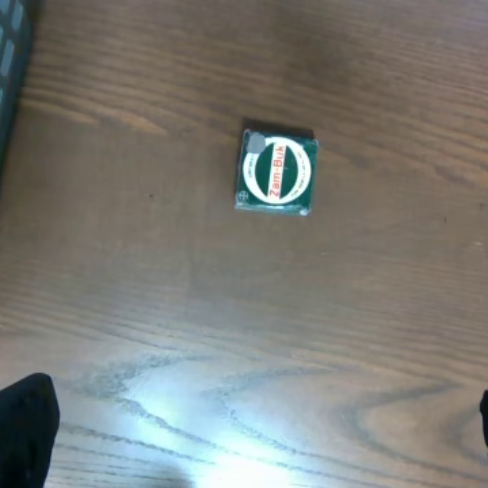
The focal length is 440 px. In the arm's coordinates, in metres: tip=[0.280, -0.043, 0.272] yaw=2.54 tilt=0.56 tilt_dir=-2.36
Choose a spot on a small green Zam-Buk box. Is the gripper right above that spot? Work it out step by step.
Small green Zam-Buk box: at (275, 172)
Where the gripper would land: (227, 315)
Offset right in the image ≈ 0.037 m
Offset up in the image ≈ 0.118 m
Image right, in the arm's axes = (cos(yaw), sin(yaw)) = (cos(2.54), sin(2.54)) = (-0.824, 0.566)
Image up, in the arm's axes = (-sin(yaw), cos(yaw)) = (-0.566, -0.824)
Move = offset right × image right + offset up × image up = 0.037 × (-0.824, 0.566) + 0.118 × (-0.566, -0.824) = (-0.097, -0.076) m
Target = tip + move = (0.280, -0.043) + (-0.097, -0.076) = (0.183, -0.119) m
Length of the move = √((-0.097)² + (-0.076)²) = 0.123 m
Lined up (within 0.02 m)? 0.123 ≥ 0.02, so no
